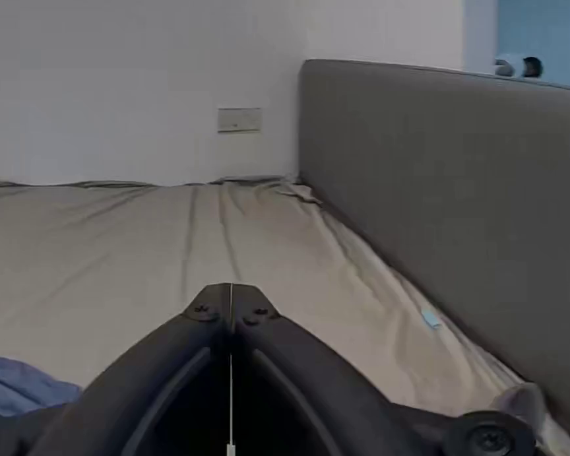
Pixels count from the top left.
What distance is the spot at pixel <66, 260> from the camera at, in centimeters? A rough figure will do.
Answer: Somewhere near 87 cm.
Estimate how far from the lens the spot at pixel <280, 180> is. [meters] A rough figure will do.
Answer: That's 1.56 m.
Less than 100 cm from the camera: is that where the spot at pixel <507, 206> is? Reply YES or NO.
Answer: YES
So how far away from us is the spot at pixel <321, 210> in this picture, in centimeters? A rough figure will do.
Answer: It's 132 cm away.
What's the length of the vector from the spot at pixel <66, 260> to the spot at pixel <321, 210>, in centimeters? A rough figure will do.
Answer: Close to 84 cm.
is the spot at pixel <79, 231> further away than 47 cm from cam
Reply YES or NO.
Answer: YES
